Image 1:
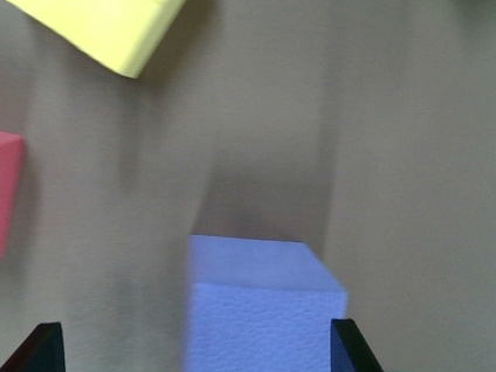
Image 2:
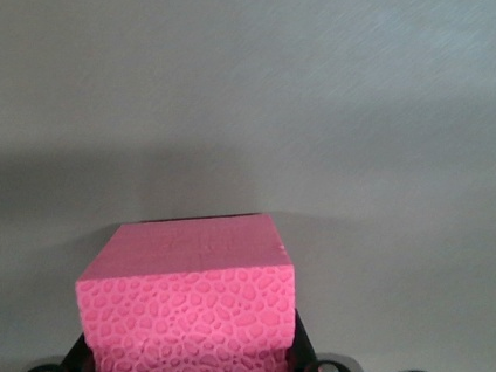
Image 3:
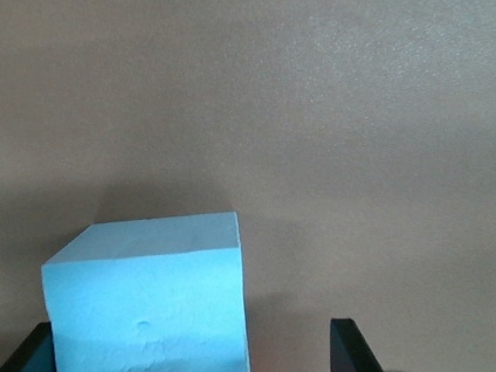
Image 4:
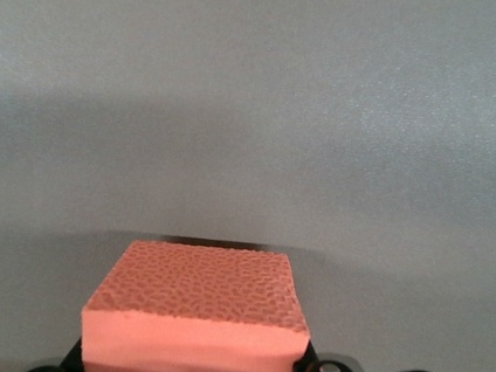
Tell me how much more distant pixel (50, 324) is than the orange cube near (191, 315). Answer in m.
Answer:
0.08 metres
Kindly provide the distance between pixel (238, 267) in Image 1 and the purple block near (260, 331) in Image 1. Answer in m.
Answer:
0.03 metres
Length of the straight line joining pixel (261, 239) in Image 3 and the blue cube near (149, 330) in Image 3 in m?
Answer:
0.07 metres
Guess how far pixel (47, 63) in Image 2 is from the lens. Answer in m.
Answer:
0.18 metres
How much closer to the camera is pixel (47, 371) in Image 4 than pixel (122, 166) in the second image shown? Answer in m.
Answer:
0.07 metres
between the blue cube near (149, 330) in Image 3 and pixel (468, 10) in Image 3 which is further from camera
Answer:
Pixel (468, 10) in Image 3
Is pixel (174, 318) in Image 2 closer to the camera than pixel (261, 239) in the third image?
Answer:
Yep
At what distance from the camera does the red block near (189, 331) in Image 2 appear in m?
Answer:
0.13 metres
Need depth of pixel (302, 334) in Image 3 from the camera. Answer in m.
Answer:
0.20 metres
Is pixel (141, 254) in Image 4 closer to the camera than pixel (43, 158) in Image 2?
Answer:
Yep
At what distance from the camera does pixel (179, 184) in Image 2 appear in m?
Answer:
0.19 metres
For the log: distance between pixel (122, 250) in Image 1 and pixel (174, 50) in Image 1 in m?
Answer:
0.10 metres
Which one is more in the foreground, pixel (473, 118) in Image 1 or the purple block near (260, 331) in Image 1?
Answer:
The purple block near (260, 331) in Image 1
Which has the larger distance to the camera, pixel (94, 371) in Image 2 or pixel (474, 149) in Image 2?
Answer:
Pixel (474, 149) in Image 2
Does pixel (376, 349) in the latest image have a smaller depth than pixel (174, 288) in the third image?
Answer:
Nope
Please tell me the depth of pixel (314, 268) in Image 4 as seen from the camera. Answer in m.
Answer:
0.19 metres
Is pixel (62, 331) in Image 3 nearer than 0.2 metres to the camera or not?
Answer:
Yep
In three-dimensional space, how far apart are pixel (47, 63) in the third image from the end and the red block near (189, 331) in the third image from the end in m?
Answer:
0.12 metres
